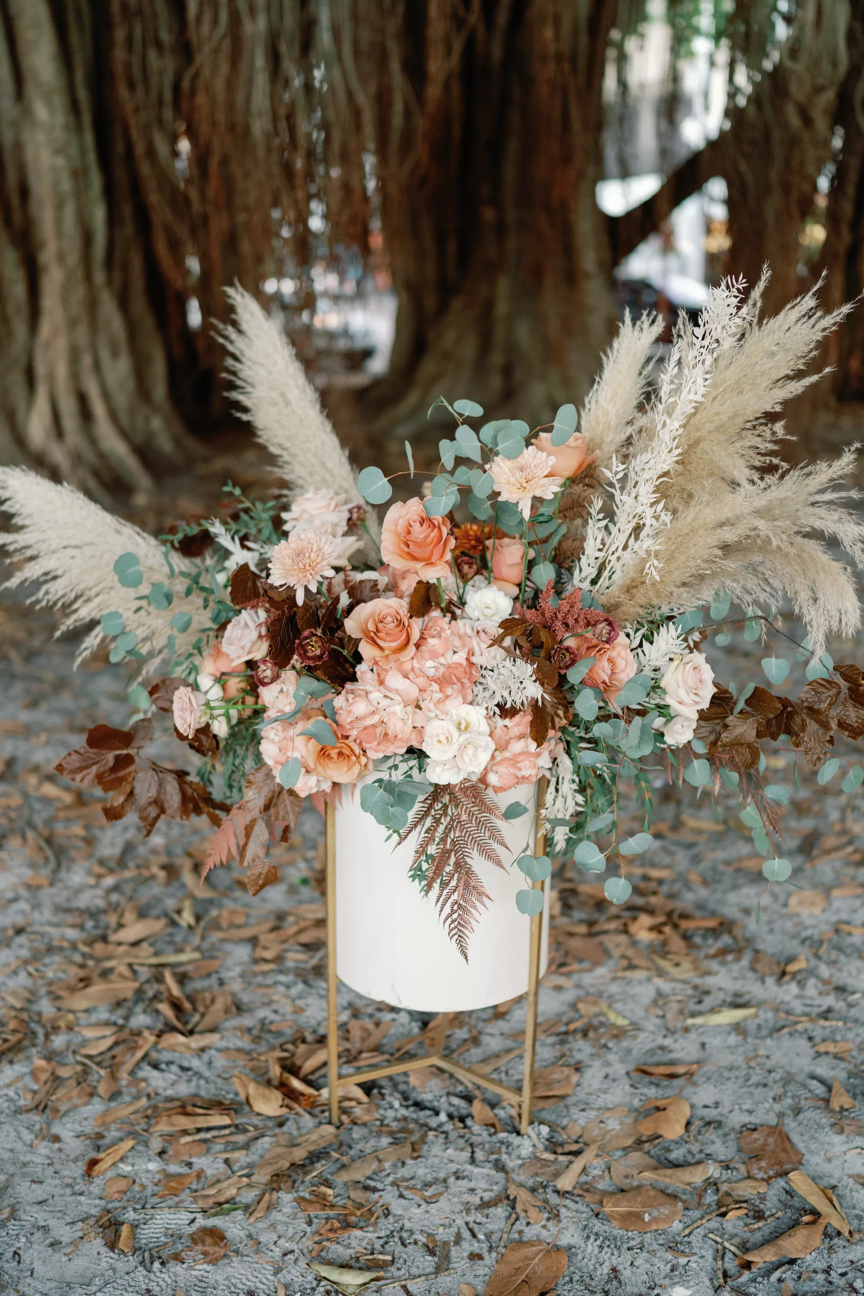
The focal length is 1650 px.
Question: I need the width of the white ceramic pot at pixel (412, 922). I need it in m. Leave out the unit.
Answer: 0.3

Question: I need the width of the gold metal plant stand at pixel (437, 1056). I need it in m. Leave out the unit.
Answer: 0.3

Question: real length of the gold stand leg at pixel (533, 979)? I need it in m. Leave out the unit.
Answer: 0.5

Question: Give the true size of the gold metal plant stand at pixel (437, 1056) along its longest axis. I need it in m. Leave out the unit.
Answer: 0.5

